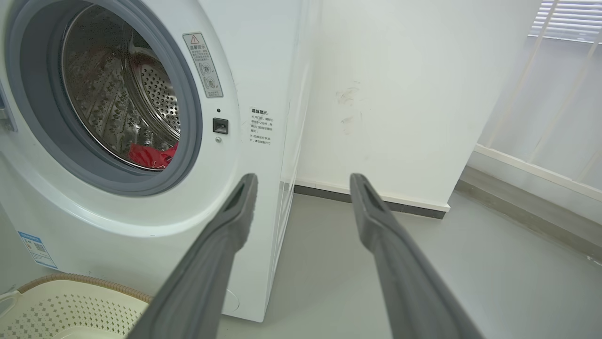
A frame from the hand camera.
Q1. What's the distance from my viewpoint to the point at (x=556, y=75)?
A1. 101.3cm.

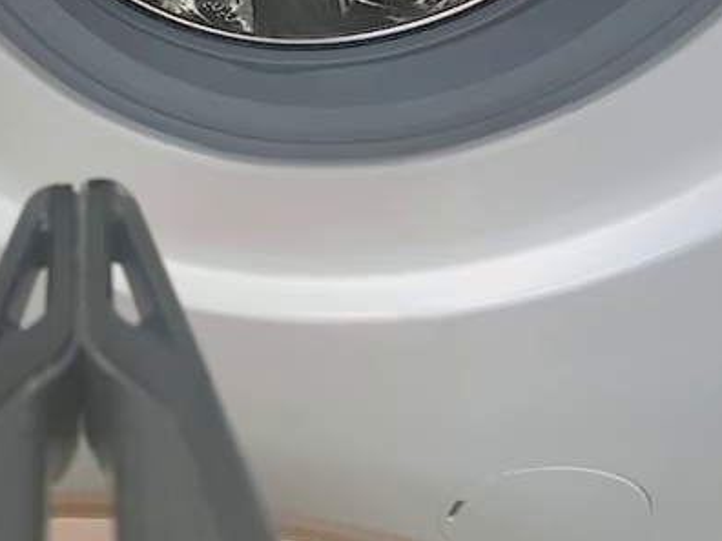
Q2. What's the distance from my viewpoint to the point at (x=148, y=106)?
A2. 37.9cm.

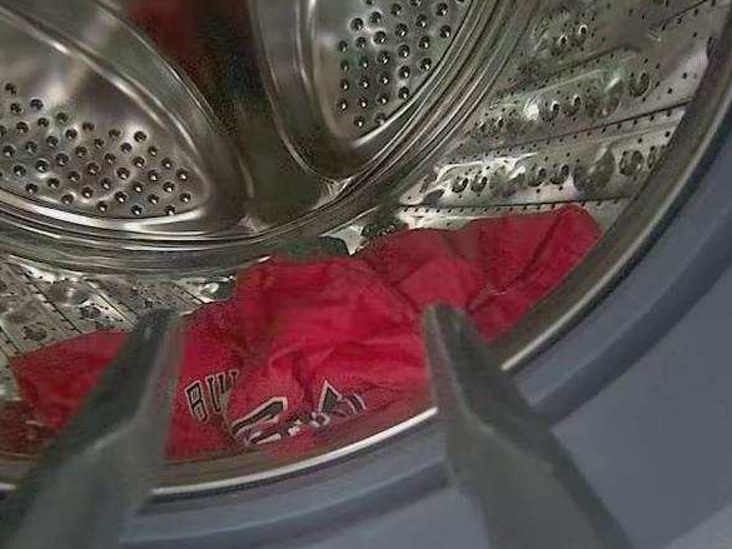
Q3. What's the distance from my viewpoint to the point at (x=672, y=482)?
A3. 18.9cm.

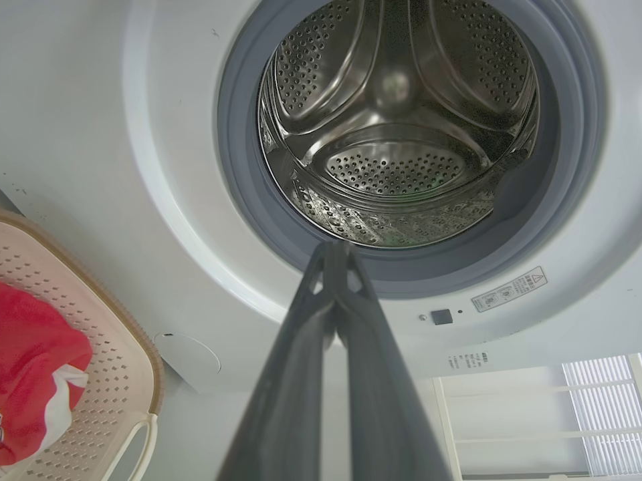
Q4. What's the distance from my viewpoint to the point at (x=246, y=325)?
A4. 45.8cm.

